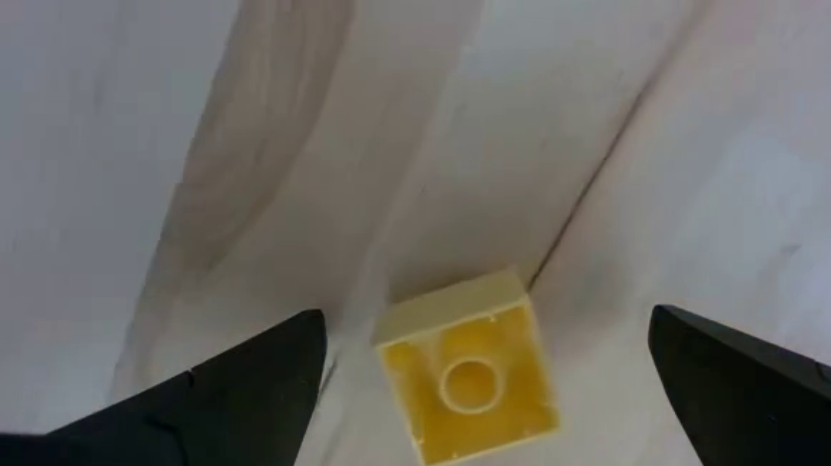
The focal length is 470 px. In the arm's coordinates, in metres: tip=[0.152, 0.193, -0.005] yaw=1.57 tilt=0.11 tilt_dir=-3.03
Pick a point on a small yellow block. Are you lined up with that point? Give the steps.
Small yellow block: at (465, 375)
Where the gripper would land: (500, 332)
Offset right in the picture ≈ -0.008 m
Offset up in the picture ≈ -0.002 m
Picture right, in the arm's axes = (cos(yaw), sin(yaw)) = (cos(1.57), sin(1.57)) = (0.001, 1.000)
Picture up, in the arm's axes = (-sin(yaw), cos(yaw)) = (-1.000, 0.001)
Move = offset right × picture right + offset up × picture up = -0.008 × (0.001, 1.000) + (-0.002) × (-1.000, 0.001) = (0.002, -0.008) m
Goal = tip + move = (0.152, 0.193) + (0.002, -0.008) = (0.154, 0.185) m
Length of the move = √(0.002² + (-0.008)²) = 0.008 m
Lined up (within 0.02 m)? 0.008 < 0.02, so yes
